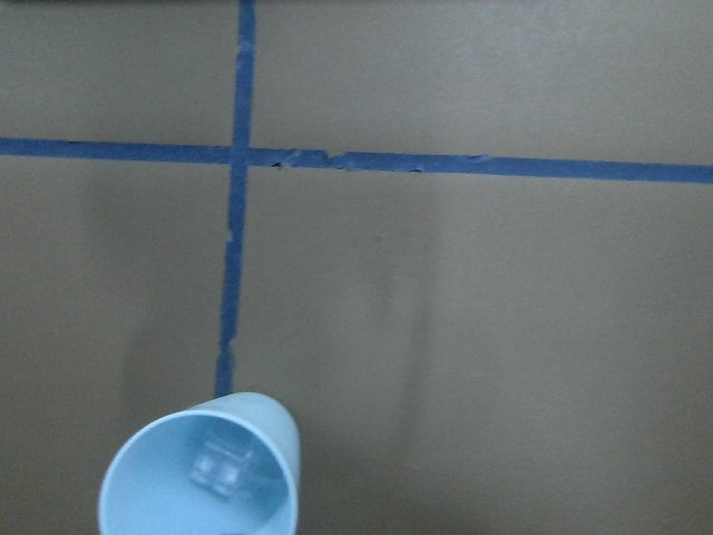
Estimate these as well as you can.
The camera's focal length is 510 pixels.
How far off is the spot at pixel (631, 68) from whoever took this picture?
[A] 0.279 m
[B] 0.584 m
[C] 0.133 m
A
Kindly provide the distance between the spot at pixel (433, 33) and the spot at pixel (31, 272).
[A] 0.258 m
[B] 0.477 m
A
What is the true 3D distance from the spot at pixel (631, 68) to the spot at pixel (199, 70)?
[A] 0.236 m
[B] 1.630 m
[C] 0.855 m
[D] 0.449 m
A
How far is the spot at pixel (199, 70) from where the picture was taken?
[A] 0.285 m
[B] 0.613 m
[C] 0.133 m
A
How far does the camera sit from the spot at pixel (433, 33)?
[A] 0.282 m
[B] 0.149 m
A
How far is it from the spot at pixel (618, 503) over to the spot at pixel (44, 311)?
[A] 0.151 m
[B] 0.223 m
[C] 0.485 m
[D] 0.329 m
D
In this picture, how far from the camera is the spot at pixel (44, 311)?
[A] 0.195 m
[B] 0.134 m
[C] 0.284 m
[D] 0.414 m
C
